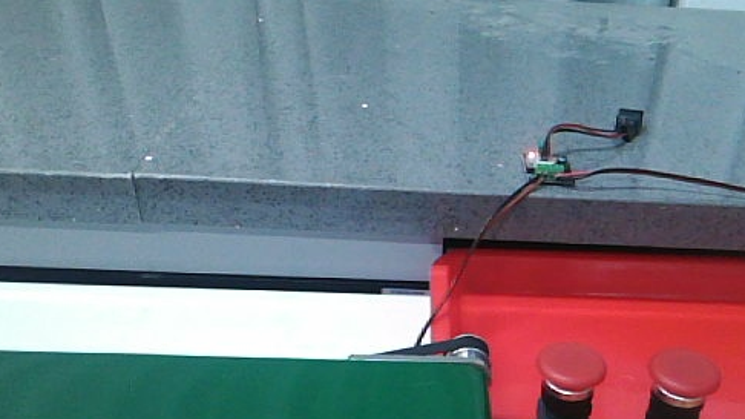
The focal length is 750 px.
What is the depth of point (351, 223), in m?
0.56
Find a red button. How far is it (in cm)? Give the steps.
Location: (572, 367)
Opposite edges: (538, 366), (606, 366)
Size in the image = 606 - 538 = 68 px
Physical size ≈ 3.7 cm
Distance = focal length × physical size / size in the image = 750 × 3.7 / 68 = 40.8 cm
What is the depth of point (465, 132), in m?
0.64
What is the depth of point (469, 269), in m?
0.59
